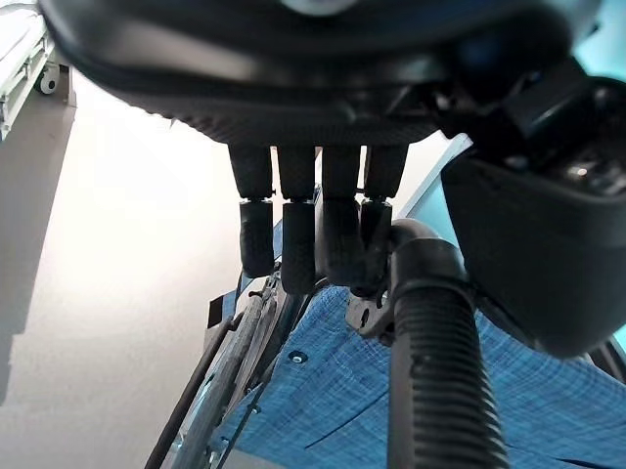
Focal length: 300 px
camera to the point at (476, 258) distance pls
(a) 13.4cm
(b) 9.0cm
b
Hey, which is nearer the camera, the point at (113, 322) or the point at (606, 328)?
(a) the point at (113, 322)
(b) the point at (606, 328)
b
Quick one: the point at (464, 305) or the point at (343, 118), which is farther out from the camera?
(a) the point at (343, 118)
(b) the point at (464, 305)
b
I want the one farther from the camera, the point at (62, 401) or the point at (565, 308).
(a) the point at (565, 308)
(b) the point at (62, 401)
b
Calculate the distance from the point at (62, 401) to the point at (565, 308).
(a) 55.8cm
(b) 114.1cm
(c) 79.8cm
c
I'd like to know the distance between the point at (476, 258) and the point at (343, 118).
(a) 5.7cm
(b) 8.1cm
a
